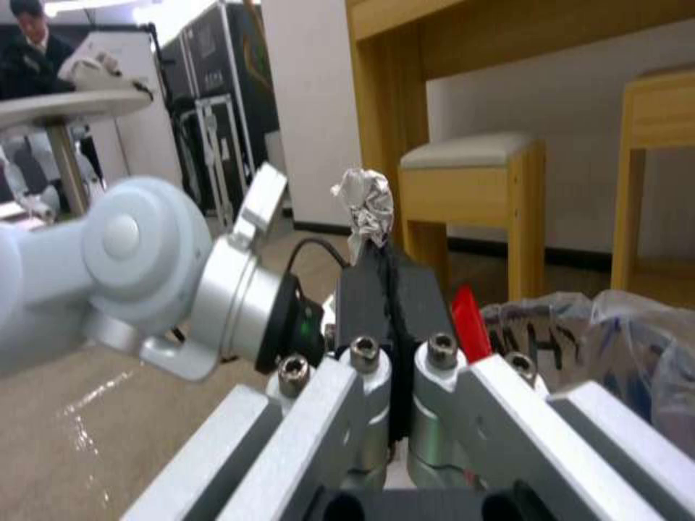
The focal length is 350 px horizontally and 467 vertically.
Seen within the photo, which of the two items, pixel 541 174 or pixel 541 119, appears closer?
pixel 541 174

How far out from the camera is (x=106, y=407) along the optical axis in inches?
48.24

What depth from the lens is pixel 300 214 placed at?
2.61 metres

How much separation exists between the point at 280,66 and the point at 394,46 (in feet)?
4.44

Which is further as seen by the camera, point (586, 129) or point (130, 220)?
point (586, 129)

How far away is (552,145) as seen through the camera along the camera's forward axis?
48.47 inches

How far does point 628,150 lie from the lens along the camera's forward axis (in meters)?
0.68

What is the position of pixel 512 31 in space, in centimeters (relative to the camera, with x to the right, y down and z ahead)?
(52.6, -55.2, 111.7)

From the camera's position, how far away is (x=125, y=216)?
0.23m

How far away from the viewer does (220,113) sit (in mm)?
2491

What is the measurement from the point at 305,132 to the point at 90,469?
181.6 centimetres

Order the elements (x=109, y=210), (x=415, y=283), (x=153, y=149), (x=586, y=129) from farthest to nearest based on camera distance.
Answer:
(x=153, y=149)
(x=586, y=129)
(x=109, y=210)
(x=415, y=283)

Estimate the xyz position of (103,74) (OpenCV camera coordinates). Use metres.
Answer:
(-1.155, -0.668, 1.666)

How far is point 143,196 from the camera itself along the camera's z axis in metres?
0.23

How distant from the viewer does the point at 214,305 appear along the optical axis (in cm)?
24.2

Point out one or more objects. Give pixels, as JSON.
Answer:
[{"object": "crumpled white tissue", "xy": [366, 202]}]

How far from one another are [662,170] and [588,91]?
27.2 cm

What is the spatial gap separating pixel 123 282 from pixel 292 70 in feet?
7.53
